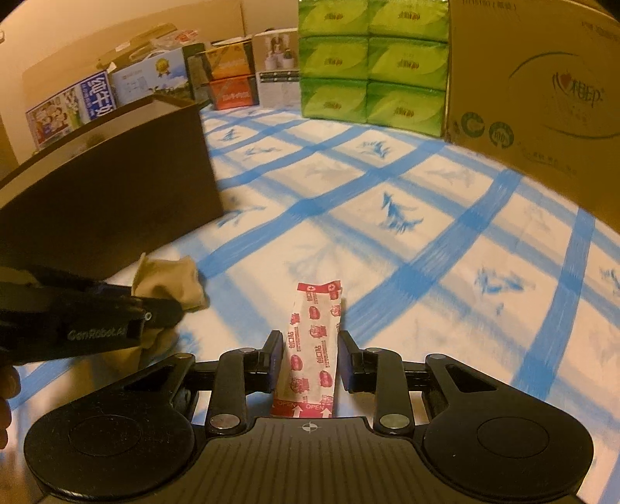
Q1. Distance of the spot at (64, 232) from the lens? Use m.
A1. That's 0.178 meters.

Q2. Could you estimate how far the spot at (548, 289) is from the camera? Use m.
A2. The spot at (548, 289) sits about 0.179 meters away.

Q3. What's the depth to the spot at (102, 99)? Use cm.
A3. It's 58.0 centimeters away.

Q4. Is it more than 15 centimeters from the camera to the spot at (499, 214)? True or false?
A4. True.

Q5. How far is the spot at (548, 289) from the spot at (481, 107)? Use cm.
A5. Roughly 28.6 centimeters.

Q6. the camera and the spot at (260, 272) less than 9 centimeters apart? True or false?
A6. False.

